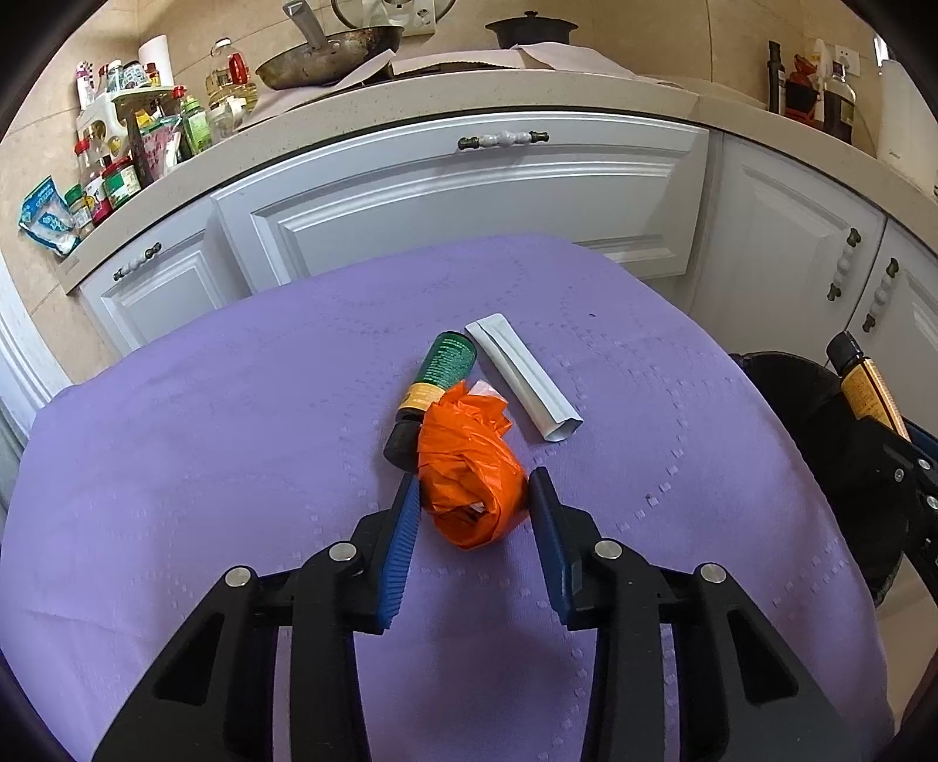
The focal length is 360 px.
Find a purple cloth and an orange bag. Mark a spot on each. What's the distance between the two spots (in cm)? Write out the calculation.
Purple cloth: at (229, 443), depth ≈ 17.0 cm
Orange bag: at (473, 482), depth ≈ 10.4 cm
Difference across the image ≈ 14.0 cm
Depth difference = 17.0 − 10.4 = 6.6 cm
Total distance = √(difference across the image² + depth difference²) = √(14.0² + 6.6²) = 15.5 cm
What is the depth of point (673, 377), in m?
0.168
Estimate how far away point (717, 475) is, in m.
0.127
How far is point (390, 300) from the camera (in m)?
0.244
